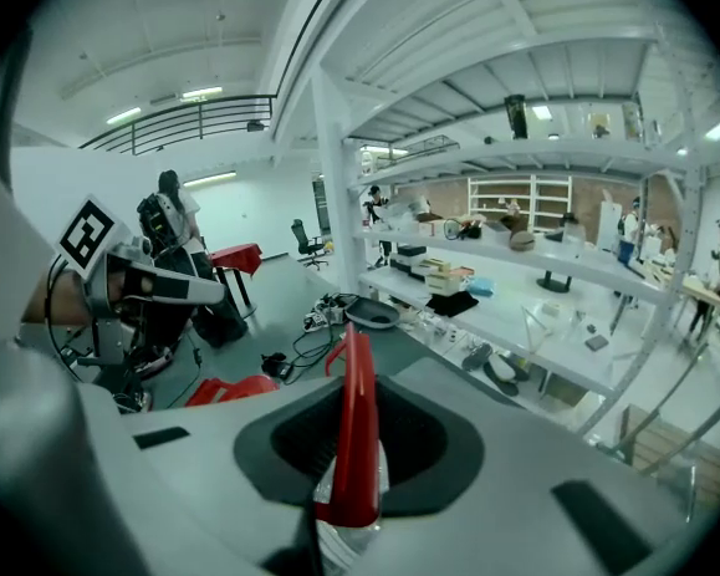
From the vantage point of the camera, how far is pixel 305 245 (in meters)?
4.211

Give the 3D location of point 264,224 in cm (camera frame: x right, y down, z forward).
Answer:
(-249.0, -164.6, 444.0)

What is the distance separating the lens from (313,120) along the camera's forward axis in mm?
2447

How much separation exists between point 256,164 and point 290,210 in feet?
4.867

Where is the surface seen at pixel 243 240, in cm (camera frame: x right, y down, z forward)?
(-297.5, -119.9, 426.1)

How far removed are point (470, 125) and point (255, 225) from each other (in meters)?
5.482

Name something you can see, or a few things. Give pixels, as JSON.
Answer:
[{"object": "red handle", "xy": [358, 434]}, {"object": "person", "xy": [174, 212]}]

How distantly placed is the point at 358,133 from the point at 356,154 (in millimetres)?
195

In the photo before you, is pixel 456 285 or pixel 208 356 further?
pixel 208 356

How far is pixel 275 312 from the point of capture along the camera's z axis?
198.9 cm

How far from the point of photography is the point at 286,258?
4.670 meters

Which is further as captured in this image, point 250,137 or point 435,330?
point 250,137

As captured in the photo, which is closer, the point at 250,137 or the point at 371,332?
the point at 371,332

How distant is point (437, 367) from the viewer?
85.0 centimetres

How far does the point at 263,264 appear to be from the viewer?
14.349 feet

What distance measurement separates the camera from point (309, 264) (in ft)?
14.821

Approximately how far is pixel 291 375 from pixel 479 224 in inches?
56.46

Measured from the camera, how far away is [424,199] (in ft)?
4.482
